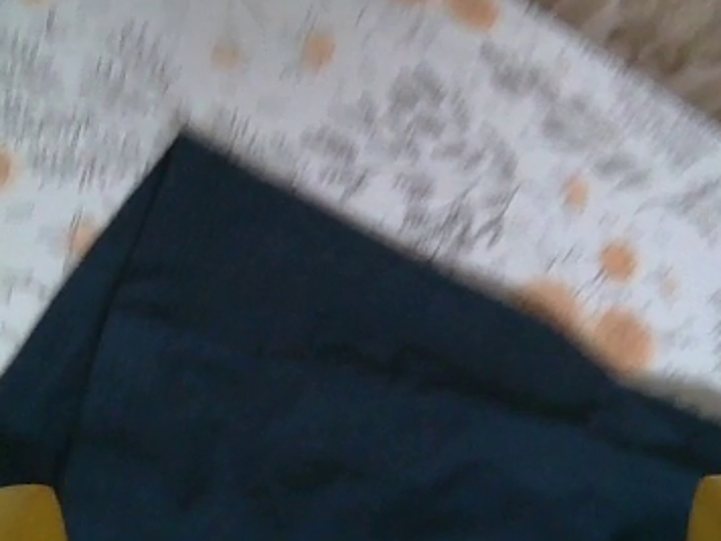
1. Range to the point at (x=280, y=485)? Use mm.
Approx. 277mm.
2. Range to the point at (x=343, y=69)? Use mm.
Approx. 344mm.
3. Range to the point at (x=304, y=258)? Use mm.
Approx. 309mm.
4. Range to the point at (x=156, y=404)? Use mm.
Approx. 273mm.
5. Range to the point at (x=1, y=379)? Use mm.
Approx. 262mm.
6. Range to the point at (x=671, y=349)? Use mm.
Approx. 369mm.
